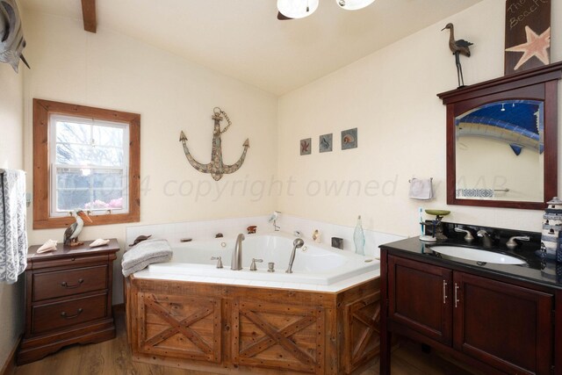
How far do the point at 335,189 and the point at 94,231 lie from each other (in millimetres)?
2559

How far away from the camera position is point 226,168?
3.29 meters

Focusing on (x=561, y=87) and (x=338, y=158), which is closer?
(x=561, y=87)

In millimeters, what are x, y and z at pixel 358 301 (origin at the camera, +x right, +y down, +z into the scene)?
(558, 820, 1810)

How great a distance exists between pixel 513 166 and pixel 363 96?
1384 millimetres

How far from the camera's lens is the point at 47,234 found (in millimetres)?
2340

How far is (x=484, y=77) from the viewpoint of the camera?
1773mm

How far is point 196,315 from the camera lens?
1868 mm

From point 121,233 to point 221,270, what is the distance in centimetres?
141

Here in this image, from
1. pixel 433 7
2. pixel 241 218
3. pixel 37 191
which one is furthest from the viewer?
pixel 241 218

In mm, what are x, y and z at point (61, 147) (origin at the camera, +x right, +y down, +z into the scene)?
(-2105, -378, 2410)

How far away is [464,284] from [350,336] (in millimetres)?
828

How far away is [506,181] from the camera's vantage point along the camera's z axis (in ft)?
5.53

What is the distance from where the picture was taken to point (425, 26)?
2.07m

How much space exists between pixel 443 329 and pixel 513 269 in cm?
50

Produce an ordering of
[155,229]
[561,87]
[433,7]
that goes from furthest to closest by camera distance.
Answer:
1. [155,229]
2. [433,7]
3. [561,87]

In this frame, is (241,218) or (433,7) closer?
(433,7)

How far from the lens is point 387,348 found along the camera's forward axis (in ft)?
5.70

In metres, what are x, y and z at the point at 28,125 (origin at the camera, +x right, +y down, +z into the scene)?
(-2.24, -0.55, 2.23)

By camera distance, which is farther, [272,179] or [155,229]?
[272,179]

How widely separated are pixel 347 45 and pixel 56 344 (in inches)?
141

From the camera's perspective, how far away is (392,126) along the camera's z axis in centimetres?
232

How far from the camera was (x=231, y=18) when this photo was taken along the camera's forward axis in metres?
2.23
